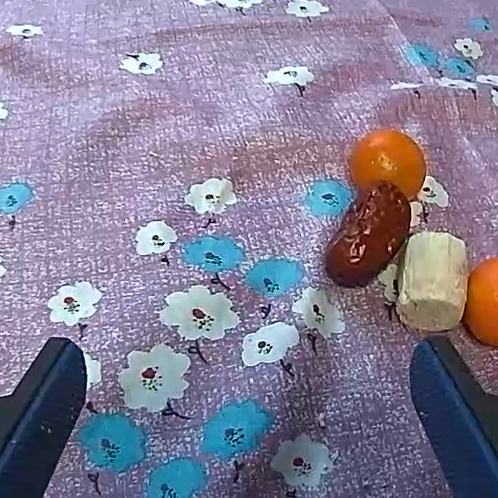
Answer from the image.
If this photo were flipped left to right, which half would the red date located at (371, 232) appear in, left or right?
A) left B) right
A)
Sweeping sideways from the photo's centre, which direction gets you to the edge without ever passing the red date, left or right?
A) right B) left
B)
